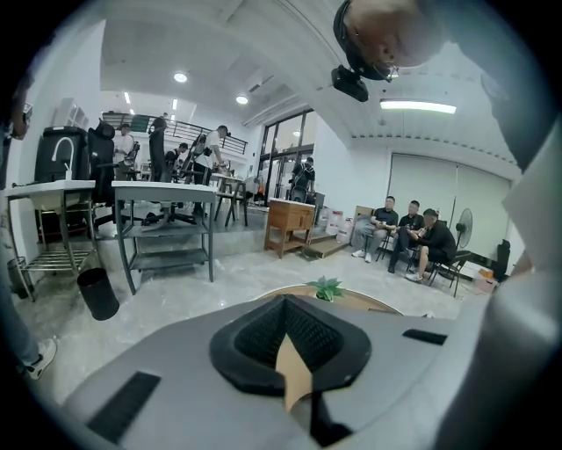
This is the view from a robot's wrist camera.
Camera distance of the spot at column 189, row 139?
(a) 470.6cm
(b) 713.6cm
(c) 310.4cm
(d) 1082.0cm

(a) 470.6cm

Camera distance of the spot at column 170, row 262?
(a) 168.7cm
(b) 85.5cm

(b) 85.5cm

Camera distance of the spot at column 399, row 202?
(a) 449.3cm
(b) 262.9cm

(b) 262.9cm

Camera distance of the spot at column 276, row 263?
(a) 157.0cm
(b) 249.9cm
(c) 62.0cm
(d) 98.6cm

(a) 157.0cm

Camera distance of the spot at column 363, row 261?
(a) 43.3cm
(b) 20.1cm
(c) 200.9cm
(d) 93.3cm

(c) 200.9cm

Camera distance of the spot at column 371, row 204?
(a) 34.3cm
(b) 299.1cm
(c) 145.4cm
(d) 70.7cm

(b) 299.1cm

